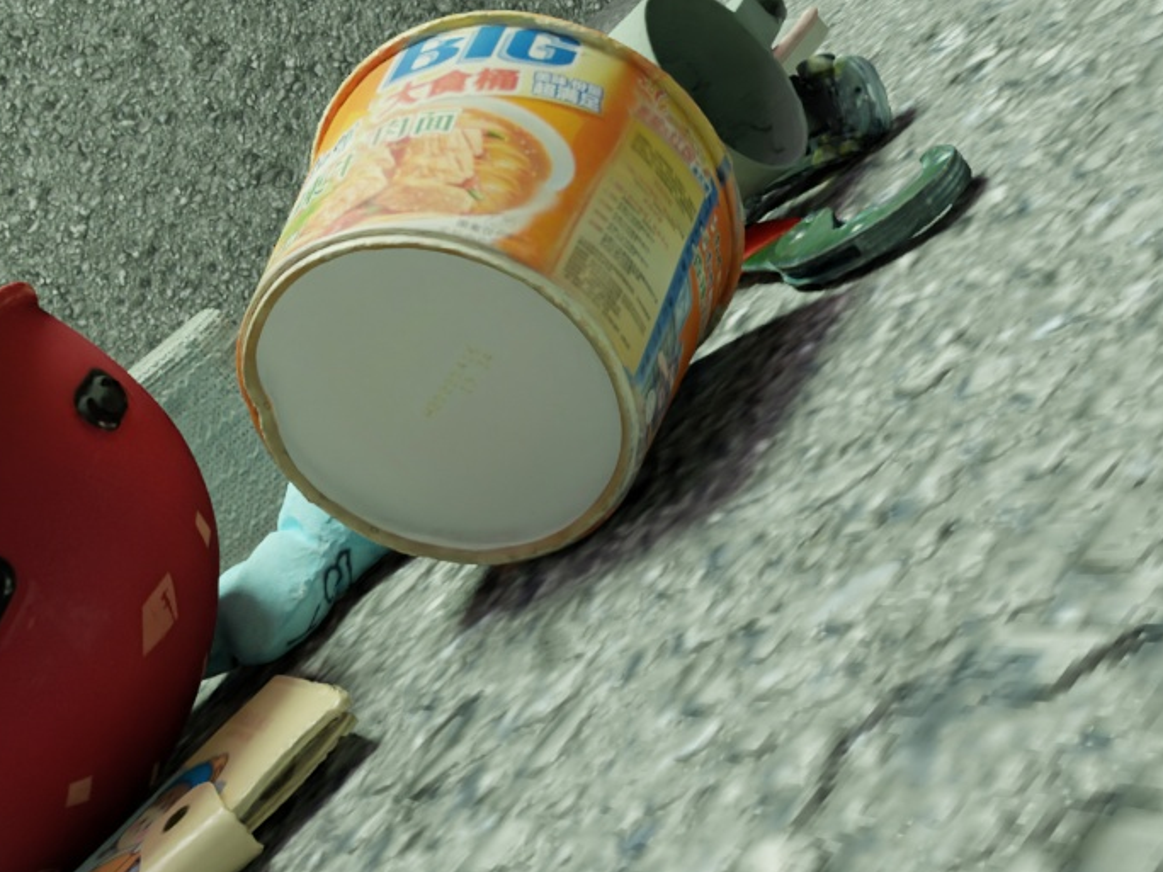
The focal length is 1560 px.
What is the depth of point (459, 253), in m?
0.428
